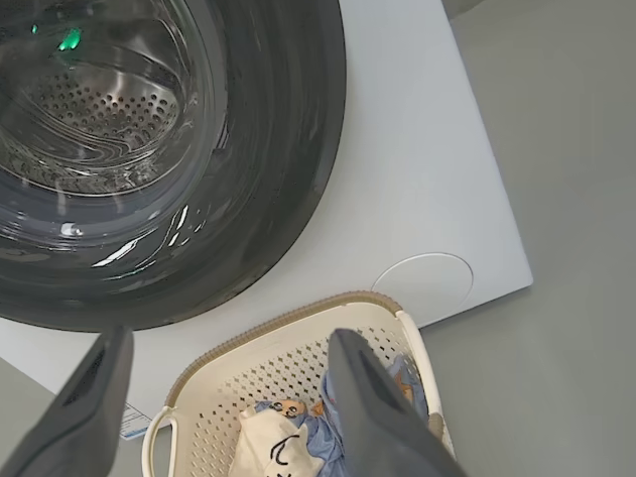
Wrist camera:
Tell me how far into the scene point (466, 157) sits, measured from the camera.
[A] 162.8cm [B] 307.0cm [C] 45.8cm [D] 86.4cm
C
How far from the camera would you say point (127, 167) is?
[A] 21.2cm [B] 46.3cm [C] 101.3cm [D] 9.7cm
B
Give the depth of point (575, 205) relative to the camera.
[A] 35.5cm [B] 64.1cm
B
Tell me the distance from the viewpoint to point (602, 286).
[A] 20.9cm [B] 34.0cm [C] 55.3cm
C
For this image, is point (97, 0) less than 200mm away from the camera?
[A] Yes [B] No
B
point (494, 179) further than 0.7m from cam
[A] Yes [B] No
B
